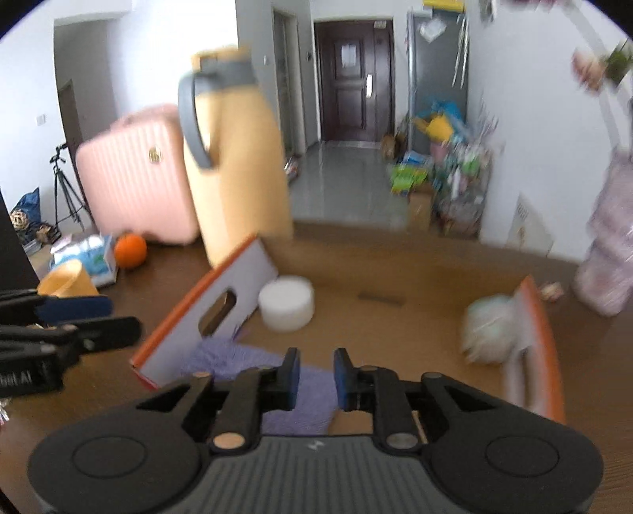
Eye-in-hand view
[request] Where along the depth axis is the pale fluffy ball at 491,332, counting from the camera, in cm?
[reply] approx. 23.8 centimetres
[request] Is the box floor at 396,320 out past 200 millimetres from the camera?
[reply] yep
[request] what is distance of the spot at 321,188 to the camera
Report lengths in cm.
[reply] approx. 274.3 centimetres
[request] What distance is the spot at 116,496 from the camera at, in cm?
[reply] approx. 3.2 centimetres
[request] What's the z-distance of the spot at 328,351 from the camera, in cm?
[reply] approx. 29.3 centimetres
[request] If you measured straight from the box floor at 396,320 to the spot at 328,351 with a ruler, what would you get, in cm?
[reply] approx. 8.6 centimetres
